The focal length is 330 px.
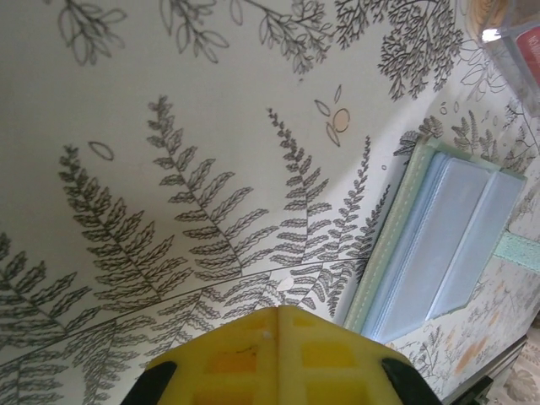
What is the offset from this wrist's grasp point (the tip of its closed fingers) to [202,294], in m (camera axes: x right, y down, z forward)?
(-0.022, -0.008, 0.000)

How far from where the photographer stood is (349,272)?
0.138m

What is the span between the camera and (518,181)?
0.677ft

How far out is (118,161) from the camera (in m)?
0.067

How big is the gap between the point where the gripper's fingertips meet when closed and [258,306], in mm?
18

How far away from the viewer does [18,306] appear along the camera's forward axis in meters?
0.066

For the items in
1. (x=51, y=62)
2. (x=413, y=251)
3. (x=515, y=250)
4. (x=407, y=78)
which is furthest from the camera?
(x=515, y=250)

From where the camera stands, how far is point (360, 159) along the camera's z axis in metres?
0.115

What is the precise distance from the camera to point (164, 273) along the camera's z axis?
0.084 meters

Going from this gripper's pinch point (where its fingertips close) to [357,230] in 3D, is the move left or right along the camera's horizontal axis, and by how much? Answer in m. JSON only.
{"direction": "right", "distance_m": 0.032}

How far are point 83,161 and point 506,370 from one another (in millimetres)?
793

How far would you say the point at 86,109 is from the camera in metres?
0.060

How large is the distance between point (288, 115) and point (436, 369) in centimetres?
30.6

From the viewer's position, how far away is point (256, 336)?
74 mm

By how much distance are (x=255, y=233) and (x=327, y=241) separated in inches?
1.37

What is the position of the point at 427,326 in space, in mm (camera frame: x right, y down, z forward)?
(109, 87, 230)

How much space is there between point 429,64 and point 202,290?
0.363 ft

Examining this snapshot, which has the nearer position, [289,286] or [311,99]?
[311,99]

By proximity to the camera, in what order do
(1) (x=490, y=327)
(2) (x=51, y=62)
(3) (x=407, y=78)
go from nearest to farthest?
(2) (x=51, y=62) → (3) (x=407, y=78) → (1) (x=490, y=327)

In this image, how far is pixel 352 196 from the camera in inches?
4.71

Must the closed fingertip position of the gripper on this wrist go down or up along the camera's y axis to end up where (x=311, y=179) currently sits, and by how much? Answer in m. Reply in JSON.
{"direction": "up", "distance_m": 0.042}

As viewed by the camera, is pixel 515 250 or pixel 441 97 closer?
pixel 441 97

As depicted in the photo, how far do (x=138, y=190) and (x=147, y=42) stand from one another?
1.18 inches

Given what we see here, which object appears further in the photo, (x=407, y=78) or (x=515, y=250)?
(x=515, y=250)

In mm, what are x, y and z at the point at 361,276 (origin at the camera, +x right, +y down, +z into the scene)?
(39, 33, 146)

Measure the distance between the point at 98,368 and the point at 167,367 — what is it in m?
0.033

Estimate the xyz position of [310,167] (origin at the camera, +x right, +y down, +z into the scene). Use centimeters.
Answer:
(1.2, -1.1, 10.1)
